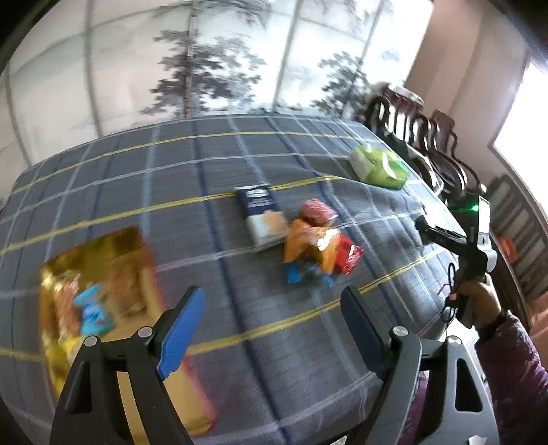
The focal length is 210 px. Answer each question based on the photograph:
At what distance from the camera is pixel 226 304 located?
234 millimetres

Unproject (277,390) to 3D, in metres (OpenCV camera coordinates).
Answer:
(0.005, 0.169, 0.181)

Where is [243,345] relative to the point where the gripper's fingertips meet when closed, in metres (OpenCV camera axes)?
(-0.032, 0.091, 0.078)

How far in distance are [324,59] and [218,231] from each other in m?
1.209

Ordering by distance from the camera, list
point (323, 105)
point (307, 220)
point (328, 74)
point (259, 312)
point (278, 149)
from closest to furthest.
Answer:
1. point (259, 312)
2. point (307, 220)
3. point (278, 149)
4. point (328, 74)
5. point (323, 105)

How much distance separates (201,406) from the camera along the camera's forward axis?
156mm

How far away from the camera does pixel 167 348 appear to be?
0.064 meters

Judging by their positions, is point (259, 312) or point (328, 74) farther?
point (328, 74)

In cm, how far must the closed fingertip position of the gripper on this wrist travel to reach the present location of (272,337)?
12.3

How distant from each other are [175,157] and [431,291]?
565 mm

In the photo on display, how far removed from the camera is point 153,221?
28.4 cm

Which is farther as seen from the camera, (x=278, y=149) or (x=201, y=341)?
(x=278, y=149)

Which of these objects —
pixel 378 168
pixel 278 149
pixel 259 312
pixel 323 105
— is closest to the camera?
pixel 259 312

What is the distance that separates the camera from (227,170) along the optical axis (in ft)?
1.249

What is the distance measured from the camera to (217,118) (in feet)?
1.727

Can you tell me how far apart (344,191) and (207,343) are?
356mm

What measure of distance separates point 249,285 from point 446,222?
55.4 centimetres

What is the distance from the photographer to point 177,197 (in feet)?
1.053

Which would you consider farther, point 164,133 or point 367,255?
point 164,133

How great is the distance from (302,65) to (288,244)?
1.139 m

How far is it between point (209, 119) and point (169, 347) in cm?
59.8

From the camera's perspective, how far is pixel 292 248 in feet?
0.892

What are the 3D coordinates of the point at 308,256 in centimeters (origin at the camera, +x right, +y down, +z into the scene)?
(4.7, 3.2, 27.2)

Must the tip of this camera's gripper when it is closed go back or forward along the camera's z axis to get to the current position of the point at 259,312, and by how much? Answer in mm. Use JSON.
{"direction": "forward", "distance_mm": 105}

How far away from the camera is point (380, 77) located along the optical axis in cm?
102.0

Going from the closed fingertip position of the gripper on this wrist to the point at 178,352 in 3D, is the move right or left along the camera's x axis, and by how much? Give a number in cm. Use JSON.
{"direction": "left", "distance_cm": 3.9}

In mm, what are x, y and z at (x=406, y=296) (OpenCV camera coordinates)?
(214, 103, 280)
